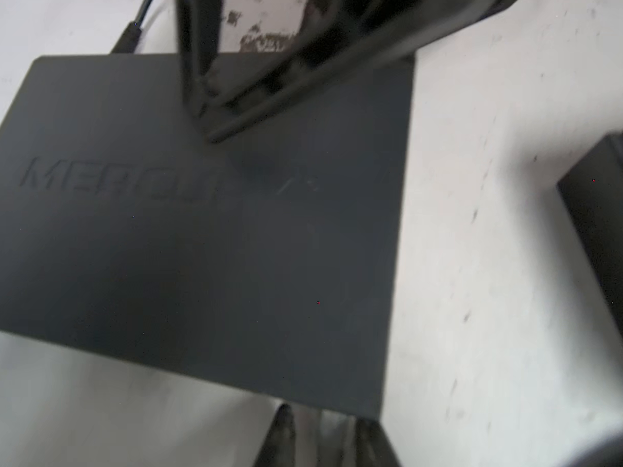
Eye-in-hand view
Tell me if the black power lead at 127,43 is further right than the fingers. no
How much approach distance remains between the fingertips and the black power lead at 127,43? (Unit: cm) Approx. 12.9 cm.
